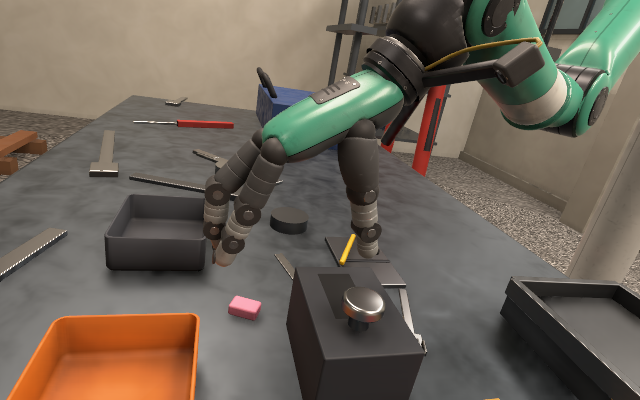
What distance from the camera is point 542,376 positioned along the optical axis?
420 mm

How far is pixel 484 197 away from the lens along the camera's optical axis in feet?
13.167

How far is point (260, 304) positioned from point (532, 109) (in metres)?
0.409

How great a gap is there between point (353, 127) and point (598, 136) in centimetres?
398.3

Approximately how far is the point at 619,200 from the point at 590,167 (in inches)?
121.18

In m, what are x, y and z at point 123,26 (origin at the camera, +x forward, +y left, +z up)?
(4.031, 2.153, 1.901)

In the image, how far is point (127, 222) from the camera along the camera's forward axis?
561 mm

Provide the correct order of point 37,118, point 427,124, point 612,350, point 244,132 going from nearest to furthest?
1. point 612,350
2. point 244,132
3. point 427,124
4. point 37,118

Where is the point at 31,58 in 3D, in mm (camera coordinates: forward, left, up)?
(3950, 3098, 1519)

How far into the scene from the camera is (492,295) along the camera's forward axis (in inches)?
22.18

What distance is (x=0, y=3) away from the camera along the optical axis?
146.10 inches

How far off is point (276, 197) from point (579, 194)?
12.210 ft

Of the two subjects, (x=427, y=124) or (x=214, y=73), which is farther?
(x=214, y=73)

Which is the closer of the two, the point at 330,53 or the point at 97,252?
the point at 97,252

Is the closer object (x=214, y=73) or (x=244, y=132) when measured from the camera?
(x=244, y=132)

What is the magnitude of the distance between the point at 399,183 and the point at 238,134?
57.0cm

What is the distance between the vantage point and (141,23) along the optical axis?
4059 millimetres

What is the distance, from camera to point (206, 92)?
4497 mm

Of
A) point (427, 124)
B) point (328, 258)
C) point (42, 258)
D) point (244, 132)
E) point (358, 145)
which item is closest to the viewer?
point (358, 145)

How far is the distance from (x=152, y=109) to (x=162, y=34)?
336.1 centimetres

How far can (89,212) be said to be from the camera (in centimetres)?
59.4

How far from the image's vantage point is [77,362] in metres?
0.331

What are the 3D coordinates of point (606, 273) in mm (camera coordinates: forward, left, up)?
(944, -735, -189)
